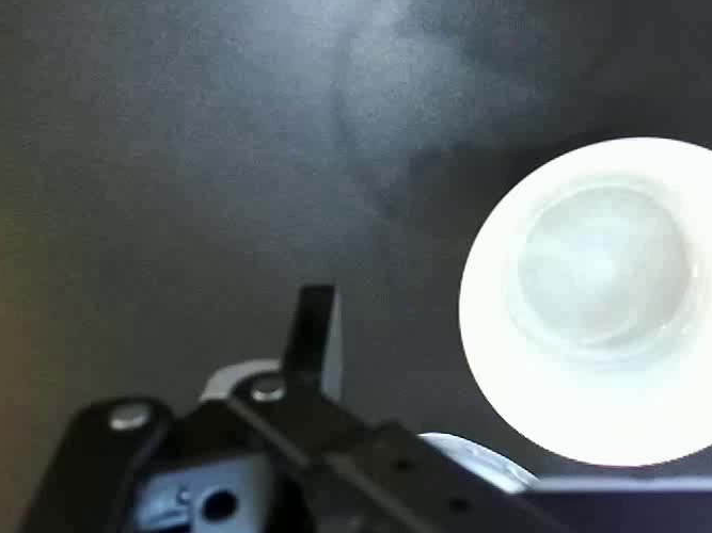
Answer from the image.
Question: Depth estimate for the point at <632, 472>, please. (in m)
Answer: About 0.468 m.

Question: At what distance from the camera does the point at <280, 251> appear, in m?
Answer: About 0.457 m.

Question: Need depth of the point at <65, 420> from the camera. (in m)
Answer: About 0.506 m.

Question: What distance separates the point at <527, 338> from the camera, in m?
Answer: About 0.428 m.

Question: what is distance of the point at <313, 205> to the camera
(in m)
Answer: About 0.447 m.

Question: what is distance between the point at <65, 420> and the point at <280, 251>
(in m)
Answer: About 0.179 m.

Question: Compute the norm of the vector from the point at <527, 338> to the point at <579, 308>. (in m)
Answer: About 0.034 m.

